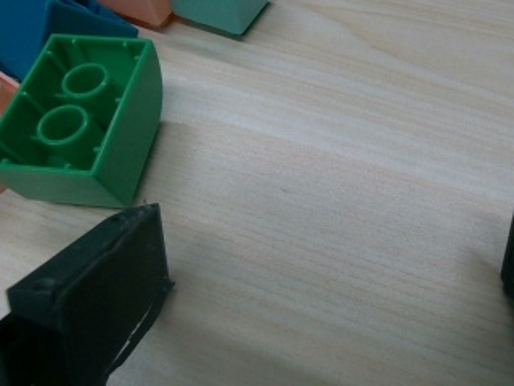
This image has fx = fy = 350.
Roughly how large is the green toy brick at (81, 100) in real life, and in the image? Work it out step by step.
Physical size ≈ 5.2 cm
Edges: (47, 200), (103, 38)
Apparent size = √((103 − 47)² + (200 − 38)²) = 171 px
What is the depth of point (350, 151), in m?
0.12
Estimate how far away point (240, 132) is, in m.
0.12
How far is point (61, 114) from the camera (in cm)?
9.7
